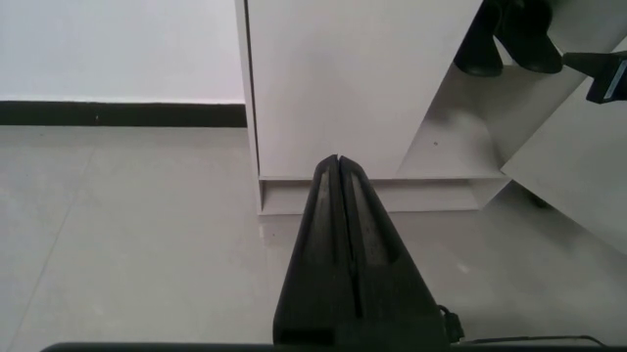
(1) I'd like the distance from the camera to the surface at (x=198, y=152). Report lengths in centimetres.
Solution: 66.2 cm
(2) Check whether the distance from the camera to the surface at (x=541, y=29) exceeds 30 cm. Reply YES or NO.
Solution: YES
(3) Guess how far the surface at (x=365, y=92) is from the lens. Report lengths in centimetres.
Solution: 38.4 cm
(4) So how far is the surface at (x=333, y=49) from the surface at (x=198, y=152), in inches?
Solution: 16.7 in
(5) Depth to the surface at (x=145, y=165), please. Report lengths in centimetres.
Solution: 63.2 cm
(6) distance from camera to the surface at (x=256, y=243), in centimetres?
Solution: 57.5 cm
